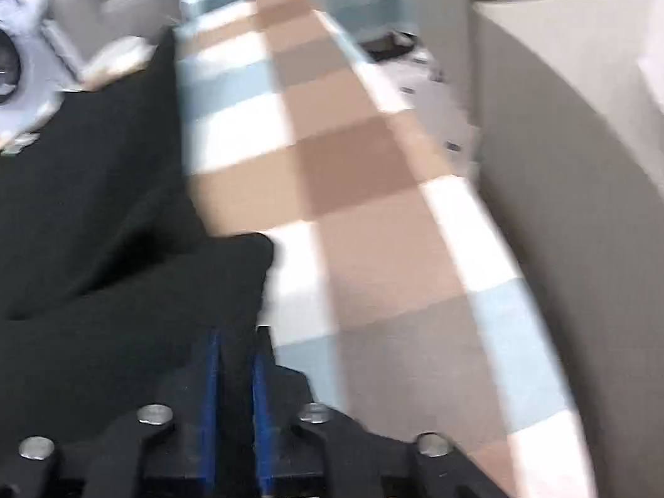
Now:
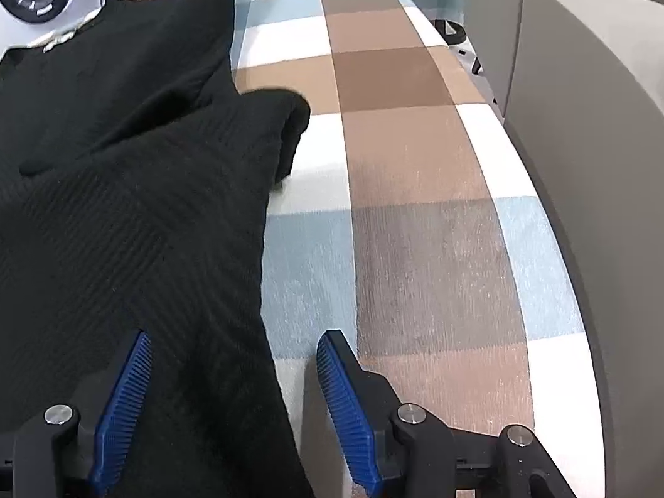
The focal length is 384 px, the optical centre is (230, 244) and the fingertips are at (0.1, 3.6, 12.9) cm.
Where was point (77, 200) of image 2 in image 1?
[72, 354]
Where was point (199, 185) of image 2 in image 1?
[185, 338]
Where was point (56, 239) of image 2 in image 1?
[61, 392]
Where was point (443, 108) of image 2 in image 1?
[409, 191]
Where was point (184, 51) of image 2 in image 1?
[139, 173]
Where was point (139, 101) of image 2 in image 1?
[108, 237]
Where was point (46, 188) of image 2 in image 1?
[40, 342]
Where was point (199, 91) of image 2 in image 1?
[165, 219]
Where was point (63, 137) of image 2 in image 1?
[41, 276]
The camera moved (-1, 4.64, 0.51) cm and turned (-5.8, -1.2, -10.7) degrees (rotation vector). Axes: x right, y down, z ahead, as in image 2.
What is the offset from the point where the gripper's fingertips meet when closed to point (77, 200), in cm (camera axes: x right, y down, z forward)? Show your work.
In image 1: (72, 354)
Lens distortion: too large to triangulate
Estimated depth ≈ 18.7 cm
Right of the camera ≈ -8.0 cm
Down from the camera ≈ -2.3 cm
From the fingertips = (right, down, depth) - fingertips = (-8.0, -2.3, 18.7) - (0.1, 3.6, 12.9) = (-8.1, -5.9, 5.8) cm
Between the fingers? no
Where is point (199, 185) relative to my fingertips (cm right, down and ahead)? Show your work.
In image 1: (185, 338)
Lens distortion: small
Without the rotation = (185, 338) rotated by (5.8, 1.2, 10.7) degrees = (181, 289)
Parallax in y = 289 - 185 = 104 px
Pixels from centre = 289 - 244 = 45 px
Depth = (focal length × move down - pixels from centre × move ahead) / parallax = (384 × 4.64 - 45 × 0.51) / 104 = (1781.76 - 22.95) / 104 = 1758.81 / 104 = 16.9 cm
Right of the camera = (x - centre x) × depth / focal length = (199 - 230) × 16.9 / 384 = -1.4 cm
Down from the camera = (y - centre y) × depth / focal length = (185 - 244) × 16.9 / 384 = -2.6 cm
From the fingertips = (right, down, depth) - fingertips = (-1.4, -2.6, 16.9) - (0.1, 3.6, 12.9) = (-1.5, -6.2, 4.0) cm
Between the fingers? no
